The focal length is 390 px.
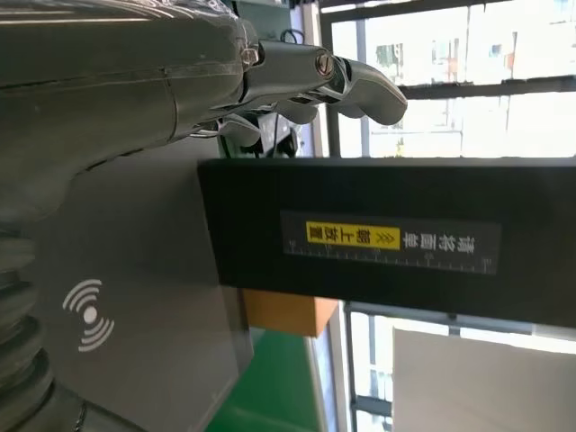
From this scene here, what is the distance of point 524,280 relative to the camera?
1.081ft

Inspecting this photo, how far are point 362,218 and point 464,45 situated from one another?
2.773 metres

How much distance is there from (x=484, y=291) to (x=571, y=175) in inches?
4.79

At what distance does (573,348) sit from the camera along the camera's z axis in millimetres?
2680

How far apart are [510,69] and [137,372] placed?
294.2cm

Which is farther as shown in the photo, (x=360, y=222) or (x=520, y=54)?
(x=520, y=54)

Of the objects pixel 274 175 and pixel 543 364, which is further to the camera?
pixel 543 364

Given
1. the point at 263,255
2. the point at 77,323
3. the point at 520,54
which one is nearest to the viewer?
the point at 77,323

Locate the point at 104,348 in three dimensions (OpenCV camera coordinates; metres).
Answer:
(-0.145, 0.106, 0.313)

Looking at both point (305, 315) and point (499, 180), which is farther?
point (305, 315)

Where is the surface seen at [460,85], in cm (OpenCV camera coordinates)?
(120.8, -91.0, 268.1)

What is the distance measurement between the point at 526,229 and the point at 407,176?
107mm

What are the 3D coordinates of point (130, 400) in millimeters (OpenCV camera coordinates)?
(-136, 160, 340)

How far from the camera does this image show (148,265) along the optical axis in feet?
1.171

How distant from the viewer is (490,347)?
2.875 meters

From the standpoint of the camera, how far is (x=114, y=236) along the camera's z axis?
0.319m

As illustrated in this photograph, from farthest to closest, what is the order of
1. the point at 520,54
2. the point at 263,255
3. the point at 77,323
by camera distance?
the point at 520,54
the point at 263,255
the point at 77,323

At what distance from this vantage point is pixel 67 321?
0.280 m

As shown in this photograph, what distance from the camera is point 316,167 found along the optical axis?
0.368m

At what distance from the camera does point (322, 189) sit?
372 millimetres

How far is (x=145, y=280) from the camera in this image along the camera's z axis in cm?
35.4

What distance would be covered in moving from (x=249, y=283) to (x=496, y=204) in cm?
26.5

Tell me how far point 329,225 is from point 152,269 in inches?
6.75
